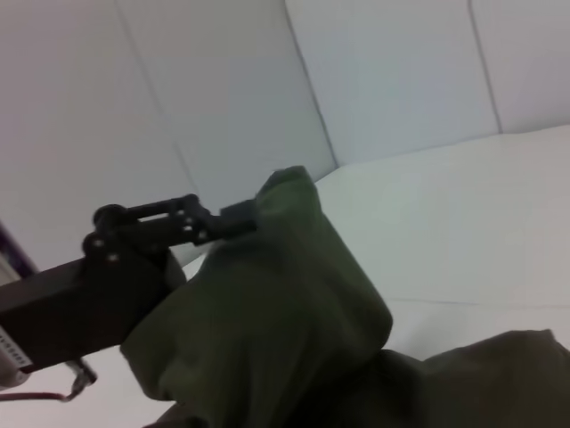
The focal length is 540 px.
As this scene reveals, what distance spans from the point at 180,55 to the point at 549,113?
0.68m

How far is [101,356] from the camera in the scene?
72.8 cm

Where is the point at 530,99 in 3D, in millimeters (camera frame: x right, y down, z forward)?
(427, -207, 970)

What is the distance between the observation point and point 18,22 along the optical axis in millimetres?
833

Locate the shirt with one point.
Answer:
(285, 339)

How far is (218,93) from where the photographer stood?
1.09m

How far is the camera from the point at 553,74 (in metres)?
0.93

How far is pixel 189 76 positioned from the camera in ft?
3.42

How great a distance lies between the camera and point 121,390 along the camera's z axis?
0.60 metres

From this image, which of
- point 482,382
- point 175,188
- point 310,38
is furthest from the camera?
point 310,38

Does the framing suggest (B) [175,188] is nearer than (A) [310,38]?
Yes

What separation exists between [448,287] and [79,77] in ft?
2.25

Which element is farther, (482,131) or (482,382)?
(482,131)

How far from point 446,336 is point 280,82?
863 millimetres

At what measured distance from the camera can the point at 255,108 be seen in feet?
3.78

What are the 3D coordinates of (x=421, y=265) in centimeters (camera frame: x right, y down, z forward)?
(14.8, 5.6, 60.9)

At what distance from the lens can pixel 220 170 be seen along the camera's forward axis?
3.556ft

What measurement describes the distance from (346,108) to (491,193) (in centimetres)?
55.0
